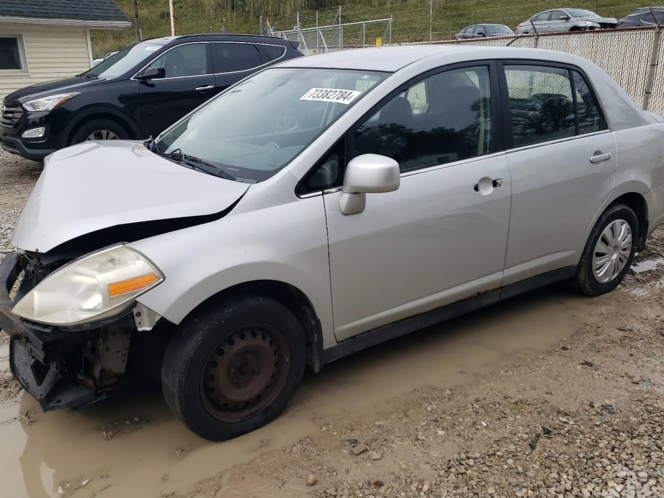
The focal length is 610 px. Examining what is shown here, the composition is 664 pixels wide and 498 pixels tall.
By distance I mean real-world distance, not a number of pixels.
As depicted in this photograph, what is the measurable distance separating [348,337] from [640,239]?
2.79 m

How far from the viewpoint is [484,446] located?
2.90m

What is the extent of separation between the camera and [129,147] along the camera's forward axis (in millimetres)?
3802

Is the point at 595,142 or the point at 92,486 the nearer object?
the point at 92,486

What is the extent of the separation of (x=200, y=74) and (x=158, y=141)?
17.9 feet

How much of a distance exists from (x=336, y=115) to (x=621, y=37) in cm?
1111

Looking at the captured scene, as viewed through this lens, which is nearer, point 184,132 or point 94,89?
point 184,132

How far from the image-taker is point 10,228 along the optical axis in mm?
6170

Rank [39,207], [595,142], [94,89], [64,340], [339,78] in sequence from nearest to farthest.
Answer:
[64,340], [39,207], [339,78], [595,142], [94,89]

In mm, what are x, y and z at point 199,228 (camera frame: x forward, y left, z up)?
(2676, 587, 90)

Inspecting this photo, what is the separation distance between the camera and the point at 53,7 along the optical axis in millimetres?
14559

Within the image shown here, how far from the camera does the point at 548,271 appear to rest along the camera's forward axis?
417 cm

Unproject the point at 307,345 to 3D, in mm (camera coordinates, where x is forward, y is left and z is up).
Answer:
(3132, 128, -501)

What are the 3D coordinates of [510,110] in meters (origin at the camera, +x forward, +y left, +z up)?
(3.73, -1.09, 0.85)

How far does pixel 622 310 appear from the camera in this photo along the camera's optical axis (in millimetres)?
4441

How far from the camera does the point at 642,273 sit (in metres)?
5.13

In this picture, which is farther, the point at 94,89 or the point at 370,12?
the point at 370,12

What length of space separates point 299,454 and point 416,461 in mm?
546

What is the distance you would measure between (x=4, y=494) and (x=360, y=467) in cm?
156

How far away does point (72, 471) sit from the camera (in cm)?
275

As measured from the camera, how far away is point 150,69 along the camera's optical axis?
335 inches

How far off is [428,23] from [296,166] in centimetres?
3206

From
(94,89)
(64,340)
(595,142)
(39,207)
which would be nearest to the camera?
(64,340)
